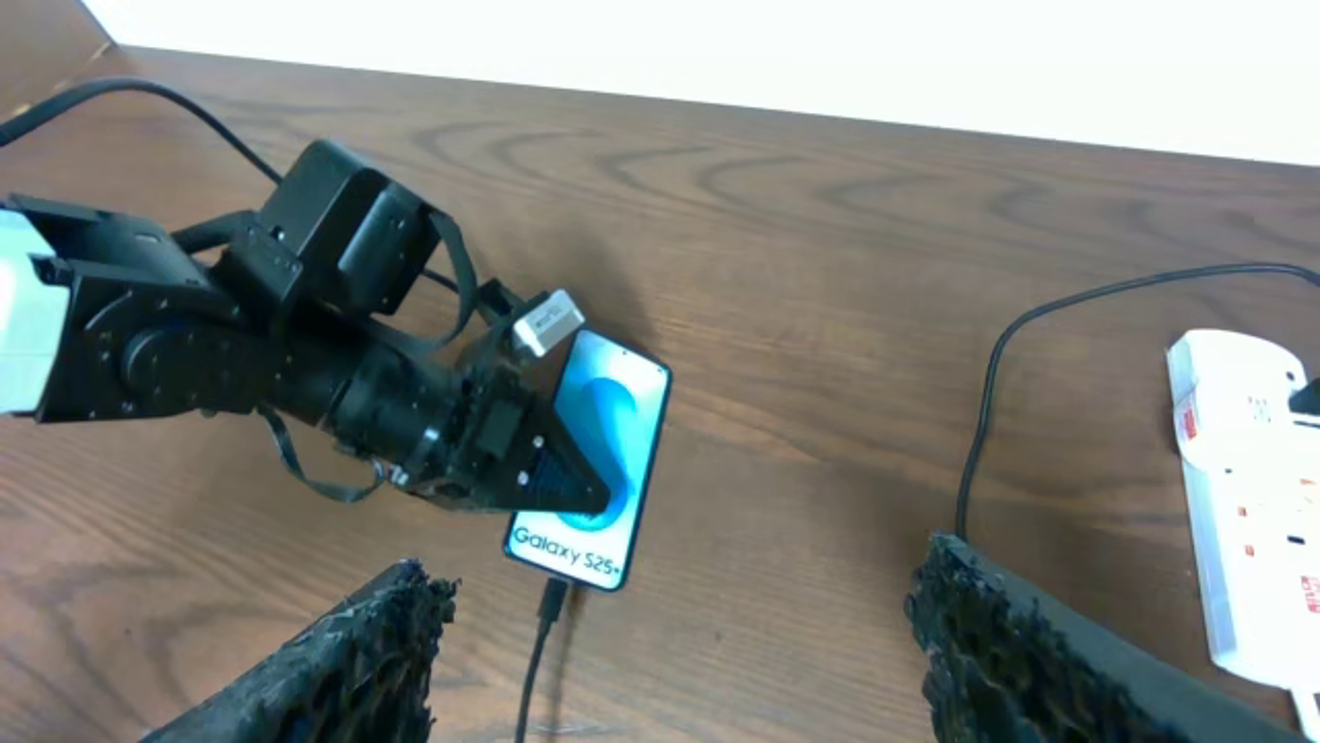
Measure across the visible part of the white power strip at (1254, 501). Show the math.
Real size ≈ 20.1 cm
Endpoints: (1238, 335), (1272, 684)
Size in the image = √((1272 − 1238)² + (684 − 335)²) = 351 px
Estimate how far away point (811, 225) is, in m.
0.544
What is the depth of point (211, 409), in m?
0.253
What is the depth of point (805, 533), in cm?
40.3
